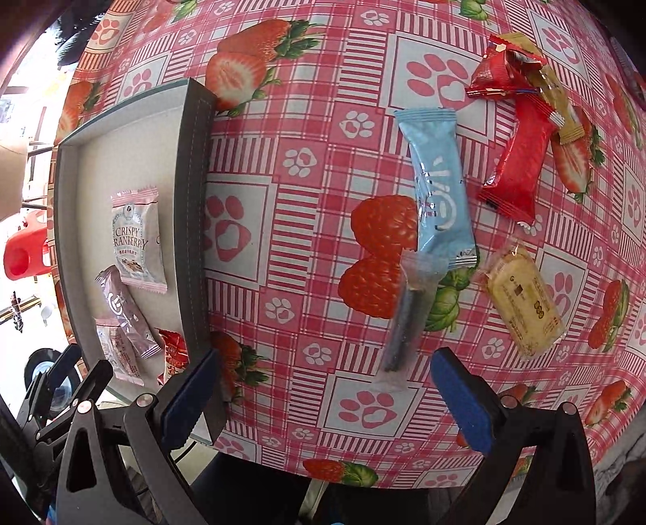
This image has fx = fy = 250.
Input: Which has more distance from the camera: point [330, 244] or point [439, 439]?
A: point [439, 439] B: point [330, 244]
Output: A: point [439, 439]
Input: Which object has the greater depth, point [248, 102] or point [143, 382]?
A: point [248, 102] B: point [143, 382]
Output: B: point [143, 382]
Input: From the camera, how far is point [444, 168]?
A: 12 in B: 7 in C: 4 in D: 21 in
Output: C: 4 in
Input: Is point [459, 228] nearer the camera than point [199, 290] is?
A: No B: Yes
Output: B: Yes
Input: What's the spatial distance between point [439, 439] and point [444, 168]?
A: 6 in B: 13 in C: 8 in D: 4 in
Output: C: 8 in
Input: Point [143, 382] is how far from point [459, 228]?
A: 7 in B: 21 in C: 12 in D: 4 in
Output: C: 12 in
